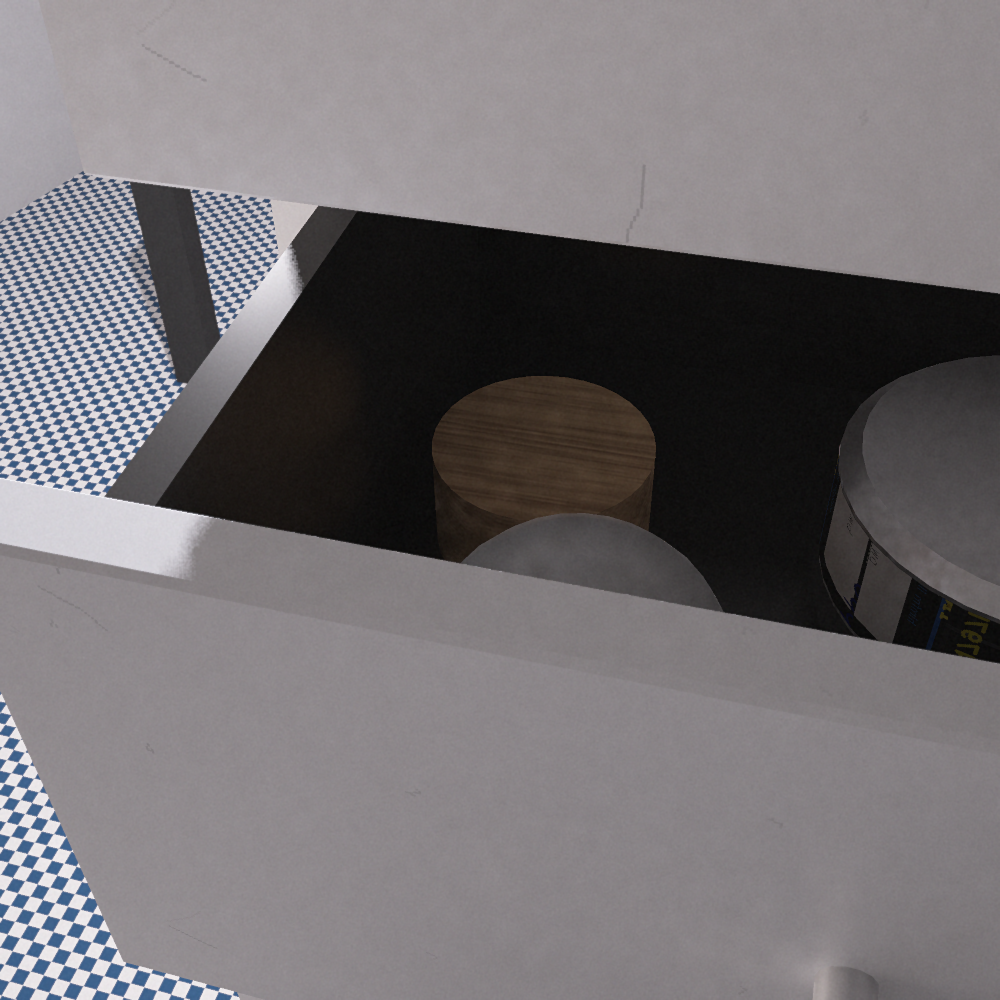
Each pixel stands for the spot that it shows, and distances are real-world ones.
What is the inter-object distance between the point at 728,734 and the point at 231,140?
9.3cm

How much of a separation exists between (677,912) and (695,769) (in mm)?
31

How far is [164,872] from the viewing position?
0.190m

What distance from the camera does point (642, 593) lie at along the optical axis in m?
0.204

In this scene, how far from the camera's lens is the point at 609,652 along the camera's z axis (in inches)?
5.21

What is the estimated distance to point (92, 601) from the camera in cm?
14.7

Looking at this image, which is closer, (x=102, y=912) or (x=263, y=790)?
(x=263, y=790)

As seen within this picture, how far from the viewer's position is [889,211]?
13.9 centimetres

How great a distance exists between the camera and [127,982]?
5.144 feet

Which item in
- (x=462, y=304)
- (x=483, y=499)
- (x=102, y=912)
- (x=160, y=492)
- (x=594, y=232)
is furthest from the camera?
(x=462, y=304)

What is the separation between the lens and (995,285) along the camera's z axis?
142 millimetres

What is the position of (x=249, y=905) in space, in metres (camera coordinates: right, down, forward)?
(-0.038, 0.061, 0.190)

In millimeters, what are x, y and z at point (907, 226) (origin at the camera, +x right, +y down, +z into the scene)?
(45, -30, 140)

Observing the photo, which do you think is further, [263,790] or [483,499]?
[483,499]

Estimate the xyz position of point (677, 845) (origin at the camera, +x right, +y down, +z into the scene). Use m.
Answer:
(0.021, 0.041, 0.149)

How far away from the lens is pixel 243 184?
0.524 feet

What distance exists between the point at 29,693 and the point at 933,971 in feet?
0.392

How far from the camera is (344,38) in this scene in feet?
0.468

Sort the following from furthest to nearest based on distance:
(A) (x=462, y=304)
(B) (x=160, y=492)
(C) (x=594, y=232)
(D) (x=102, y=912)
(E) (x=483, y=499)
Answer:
(A) (x=462, y=304)
(E) (x=483, y=499)
(D) (x=102, y=912)
(B) (x=160, y=492)
(C) (x=594, y=232)

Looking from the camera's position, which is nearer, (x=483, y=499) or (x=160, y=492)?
(x=160, y=492)

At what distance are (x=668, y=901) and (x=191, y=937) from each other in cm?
8.7

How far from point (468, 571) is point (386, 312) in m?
0.135

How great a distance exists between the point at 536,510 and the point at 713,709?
13.1 centimetres
